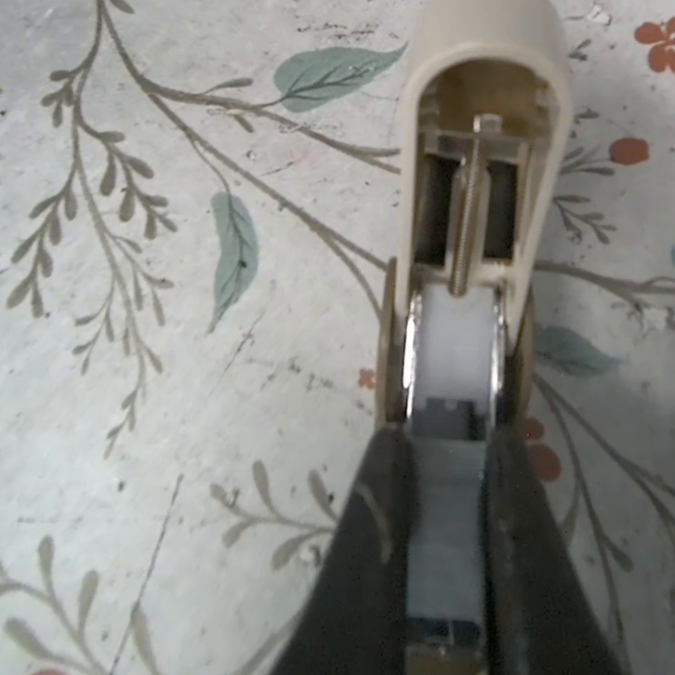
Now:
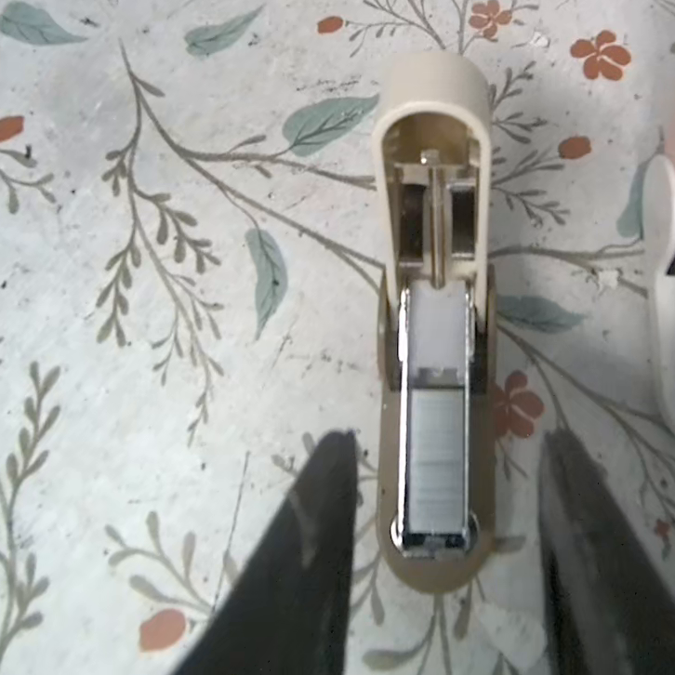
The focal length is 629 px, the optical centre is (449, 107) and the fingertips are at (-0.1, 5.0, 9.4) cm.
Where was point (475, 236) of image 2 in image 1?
[517, 236]
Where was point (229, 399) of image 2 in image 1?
[165, 403]
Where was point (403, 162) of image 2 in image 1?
[445, 127]
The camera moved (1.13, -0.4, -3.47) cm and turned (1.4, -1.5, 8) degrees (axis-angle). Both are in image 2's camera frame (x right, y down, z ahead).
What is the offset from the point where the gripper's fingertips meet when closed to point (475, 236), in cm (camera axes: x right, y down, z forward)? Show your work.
Same point in image 1: (517, 236)
Lens distortion: small
Corrected for the turn = (517, 236) rotated by (-1.4, 1.5, -8) degrees = (553, 241)
Disparity in x = 553 − 475 = 78 px
Pixels from centre = 553 − 449 = 104 px
Depth = (focal length × move right − pixels from centre × move ahead) ÷ disparity = (629 × 1.13 − 104 × (-3.47)) ÷ 78 = (710.77 − (-360.88)) ÷ 78 = 1071.65 ÷ 78 = 13.7 cm
Right of the camera ≈ 0.6 cm
Down from the camera ≈ 2.6 cm
From the fingertips = (right, down, depth) − fingertips = (0.6, 2.6, 13.7) − (-0.1, 5.0, 9.4) = (0.7, -2.4, 4.3) cm
Between the fingers? no
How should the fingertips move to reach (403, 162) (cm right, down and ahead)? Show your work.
Same point in image 1: (445, 127)
Lens distortion: small
Corrected for the turn = (445, 127) rotated by (-1.4, 1.5, -8) degrees = (465, 142)
Disparity in x = 465 − 403 = 62 px
Pixels from centre = 465 − 449 = 16 px
Depth = (focal length × move right − pixels from centre × move ahead) ÷ disparity = (629 × 1.13 − 16 × (-3.47)) ÷ 62 = (710.77 − (-55.52)) ÷ 62 = 766.29 ÷ 62 = 12.4 cm
Right of the camera = (x − centre x) × depth ÷ focal length = (403 − 449) × 12.4 ÷ 629 = -0.9 cm
Down from the camera = (y − centre y) × depth ÷ focal length = (162 − 107) × 12.4 ÷ 629 = 1.1 cm
From the fingertips = (right, down, depth) − fingertips = (-0.9, 1.1, 12.4) − (-0.1, 5.0, 9.4) = (-0.8, -3.9, 3.0) cm
Between the fingers? no
